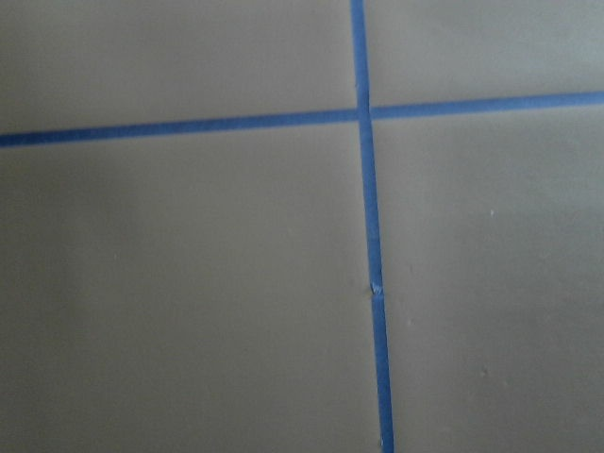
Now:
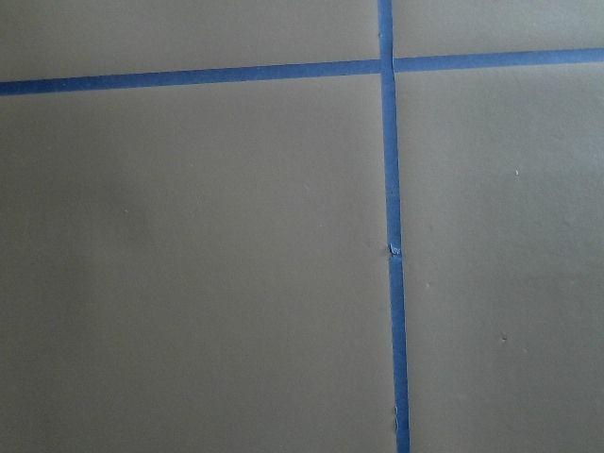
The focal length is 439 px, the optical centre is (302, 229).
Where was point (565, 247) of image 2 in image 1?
[540, 283]
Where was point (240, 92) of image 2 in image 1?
[225, 142]
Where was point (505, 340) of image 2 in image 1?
[485, 373]
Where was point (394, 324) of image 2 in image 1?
[377, 360]
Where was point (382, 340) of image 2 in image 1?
[367, 376]
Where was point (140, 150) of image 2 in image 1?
[131, 199]
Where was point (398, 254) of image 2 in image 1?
[380, 292]
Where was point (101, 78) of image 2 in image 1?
[93, 132]
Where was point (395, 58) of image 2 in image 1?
[372, 107]
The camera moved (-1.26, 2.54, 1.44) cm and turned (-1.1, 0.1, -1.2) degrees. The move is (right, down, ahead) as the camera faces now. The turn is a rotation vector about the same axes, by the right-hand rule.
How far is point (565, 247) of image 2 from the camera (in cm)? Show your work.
Match in image 1: (540, 283)
Lens distortion: small
With the camera's turn undone = (540, 283) rotated by (1.1, -0.1, 1.2) degrees = (537, 279)
Parallax in y = 279 - 247 = 32 px
Pixels from centre = 279 - 229 = 50 px
Depth = (focal length * move down - pixels from centre * move ahead) / parallax = (439 * 2.54 - 50 * 1.44) / 32 = (1115.06 - 72) / 32 = 1043.06 / 32 = 32.6 cm
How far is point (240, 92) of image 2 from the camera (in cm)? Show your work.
Match in image 1: (225, 142)
Lens distortion: small
With the camera's turn undone = (225, 142) rotated by (1.1, -0.1, 1.2) degrees = (226, 132)
Parallax in y = 132 - 92 = 40 px
Pixels from centre = 132 - 229 = -97 px
Depth = (focal length * move down - pixels from centre * move ahead) / parallax = (439 * 2.54 - (-97) * 1.44) / 40 = (1115.06 - (-139.68)) / 40 = 1254.74 / 40 = 31.4 cm
